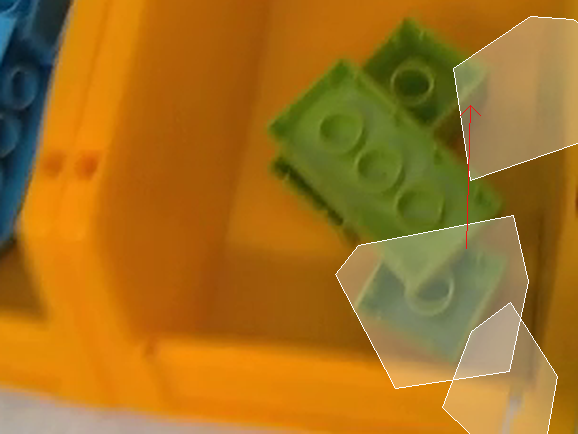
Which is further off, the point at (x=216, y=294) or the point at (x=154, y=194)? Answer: The point at (x=216, y=294)
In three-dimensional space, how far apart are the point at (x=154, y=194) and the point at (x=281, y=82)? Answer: 3.0 inches
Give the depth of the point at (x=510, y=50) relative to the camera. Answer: 9.3 inches
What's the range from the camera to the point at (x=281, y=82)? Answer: 10.0 inches
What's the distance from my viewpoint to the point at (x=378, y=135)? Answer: 8.0 inches
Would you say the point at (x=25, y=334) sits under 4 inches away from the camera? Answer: No
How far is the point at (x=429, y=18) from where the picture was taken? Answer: 9.7 inches
